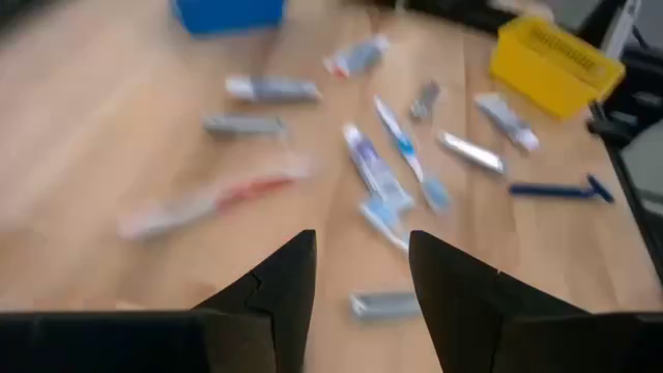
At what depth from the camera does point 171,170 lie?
29.9cm

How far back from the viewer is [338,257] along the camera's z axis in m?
0.28

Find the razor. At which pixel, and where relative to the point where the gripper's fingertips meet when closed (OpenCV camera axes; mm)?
(559, 189), offset (243, -19, 264)

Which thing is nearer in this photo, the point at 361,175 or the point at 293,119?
the point at 361,175

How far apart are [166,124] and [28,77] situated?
0.480ft

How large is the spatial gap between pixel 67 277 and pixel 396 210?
0.861 feet

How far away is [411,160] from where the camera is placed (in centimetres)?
35.8

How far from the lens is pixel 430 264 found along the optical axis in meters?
0.09

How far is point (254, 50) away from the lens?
1.374 feet

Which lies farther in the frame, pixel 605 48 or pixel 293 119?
pixel 605 48

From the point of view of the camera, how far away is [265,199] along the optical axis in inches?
11.82

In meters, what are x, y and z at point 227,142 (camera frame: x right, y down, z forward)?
(-0.105, -0.046, 0.329)

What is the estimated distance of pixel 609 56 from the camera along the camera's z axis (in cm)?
49.0

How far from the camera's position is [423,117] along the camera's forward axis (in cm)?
40.5

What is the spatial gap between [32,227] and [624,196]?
1.931 feet

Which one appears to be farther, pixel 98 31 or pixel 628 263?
pixel 98 31

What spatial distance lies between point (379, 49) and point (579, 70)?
28.6 centimetres

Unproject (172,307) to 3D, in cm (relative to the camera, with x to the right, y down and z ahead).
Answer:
(-11.5, 8.4, 23.6)
